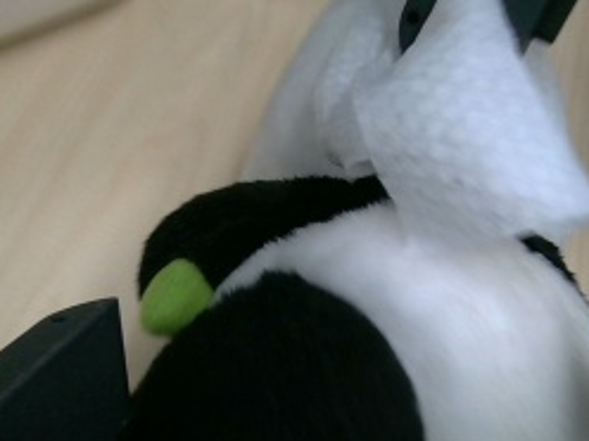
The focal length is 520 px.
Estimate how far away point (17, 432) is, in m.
0.063
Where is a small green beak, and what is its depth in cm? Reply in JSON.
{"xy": [174, 295], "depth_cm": 11.5}
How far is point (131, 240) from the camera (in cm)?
24.8
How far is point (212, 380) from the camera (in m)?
0.107
